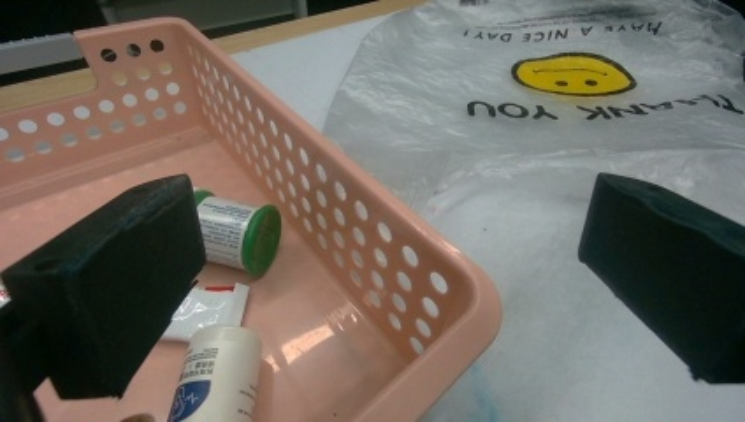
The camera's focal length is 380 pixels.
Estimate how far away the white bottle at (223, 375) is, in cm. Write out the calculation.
Physical size: about 2.8 cm
Endpoints: (183, 371), (256, 380)
Size in pixels = sqrt((256 - 183)^2 + (380 - 371)^2) = 74 px
Distance from the camera = focal length * physical size / size in pixels = 380 * 2.8 / 74 = 14.4 cm
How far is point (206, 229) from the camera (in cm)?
19.4
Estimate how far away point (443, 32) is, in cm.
45.3
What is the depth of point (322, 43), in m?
0.44
